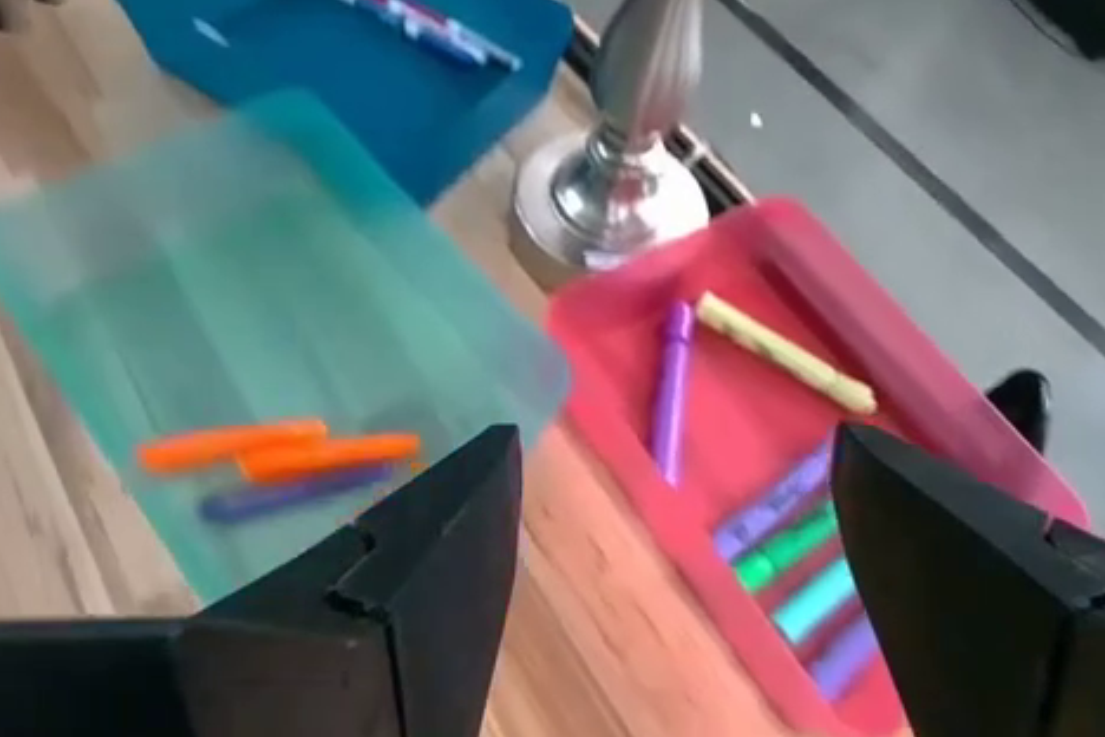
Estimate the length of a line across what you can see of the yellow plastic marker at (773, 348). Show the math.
Real size: about 12.3 cm
Endpoints: (696, 302), (875, 408)
Apparent size = sqrt((875 - 696)^2 + (408 - 302)^2) = 208 px
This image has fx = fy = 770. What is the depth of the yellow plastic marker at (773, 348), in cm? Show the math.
Distance from the camera = focal length * real size / apparent size = 770 * 12.3 / 208 = 45.5 cm
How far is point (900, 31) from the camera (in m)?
2.22
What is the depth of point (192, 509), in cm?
36.7
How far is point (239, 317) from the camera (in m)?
0.43
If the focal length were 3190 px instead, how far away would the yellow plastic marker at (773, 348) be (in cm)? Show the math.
Distance from the camera = focal length * real size / apparent size = 3190 * 12.3 / 208 = 188.6 cm
